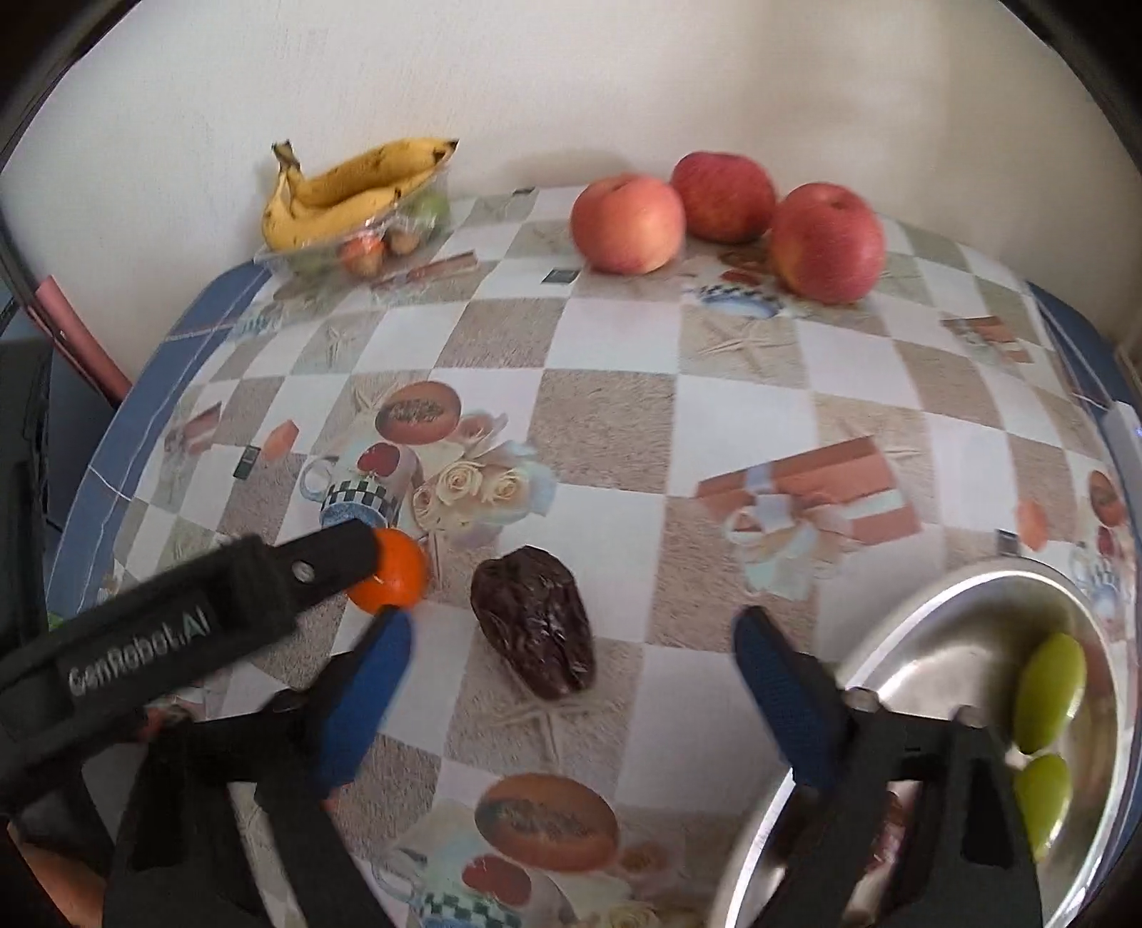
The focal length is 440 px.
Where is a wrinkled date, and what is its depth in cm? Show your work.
Position in the image: (529, 610)
Edge pixels: (489, 641), (583, 608)
Size in pixels = sqrt((583 - 489)^2 + (641 - 608)^2) = 100 px
Real size: about 3.4 cm
Depth = focal length * real size / size in pixels = 440 * 3.4 / 100 = 15.0 cm
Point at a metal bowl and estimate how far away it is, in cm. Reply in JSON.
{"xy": [918, 646], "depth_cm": 11.9}
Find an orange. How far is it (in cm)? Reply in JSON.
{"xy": [398, 581], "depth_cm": 15.7}
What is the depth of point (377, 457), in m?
0.215
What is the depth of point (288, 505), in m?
0.213
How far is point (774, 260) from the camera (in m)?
0.225
